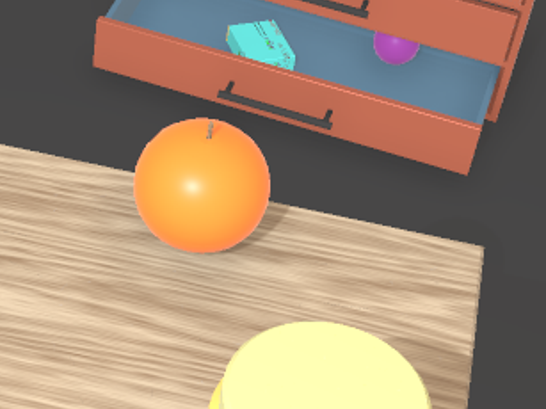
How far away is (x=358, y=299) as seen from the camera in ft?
2.86

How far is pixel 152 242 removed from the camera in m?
0.88

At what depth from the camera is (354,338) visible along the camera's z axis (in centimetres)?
65.8

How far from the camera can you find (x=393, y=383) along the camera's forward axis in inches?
25.34

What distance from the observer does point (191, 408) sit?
2.625 ft

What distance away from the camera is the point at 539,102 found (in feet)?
8.06

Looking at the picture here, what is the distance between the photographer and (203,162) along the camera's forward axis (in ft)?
2.75
